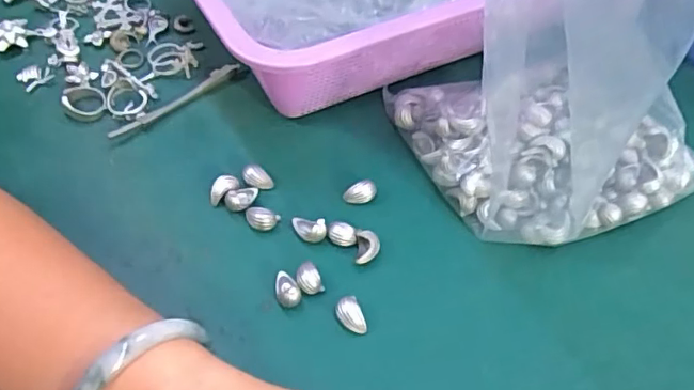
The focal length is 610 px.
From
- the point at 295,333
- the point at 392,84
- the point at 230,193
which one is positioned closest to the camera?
the point at 295,333

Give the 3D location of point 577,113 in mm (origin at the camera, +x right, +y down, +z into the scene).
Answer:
(137, -49, 368)

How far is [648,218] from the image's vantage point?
1.220 ft

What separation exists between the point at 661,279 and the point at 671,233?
0.036 meters

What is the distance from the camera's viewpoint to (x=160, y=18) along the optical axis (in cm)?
43.9

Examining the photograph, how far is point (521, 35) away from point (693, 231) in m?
0.156

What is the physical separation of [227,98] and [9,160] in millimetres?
141

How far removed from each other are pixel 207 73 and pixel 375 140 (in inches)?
4.93

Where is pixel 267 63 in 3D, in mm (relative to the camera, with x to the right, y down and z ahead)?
(-42, -68, 313)

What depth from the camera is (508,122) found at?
1.196 feet

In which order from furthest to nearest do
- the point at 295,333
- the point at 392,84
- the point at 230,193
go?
the point at 392,84 → the point at 230,193 → the point at 295,333

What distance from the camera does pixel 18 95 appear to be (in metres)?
0.394

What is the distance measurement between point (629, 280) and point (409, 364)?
0.136m

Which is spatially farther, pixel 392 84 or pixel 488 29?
pixel 392 84

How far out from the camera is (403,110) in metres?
0.396

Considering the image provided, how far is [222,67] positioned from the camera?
1.346 feet

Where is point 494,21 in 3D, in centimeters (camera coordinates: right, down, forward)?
(8.2, -9.7, 34.0)

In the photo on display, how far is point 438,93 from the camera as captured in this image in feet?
1.306

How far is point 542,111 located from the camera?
1.207 ft

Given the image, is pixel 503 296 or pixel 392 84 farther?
pixel 392 84

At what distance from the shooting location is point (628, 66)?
0.358 metres

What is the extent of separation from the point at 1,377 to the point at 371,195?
209 mm

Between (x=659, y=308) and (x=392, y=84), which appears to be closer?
(x=659, y=308)
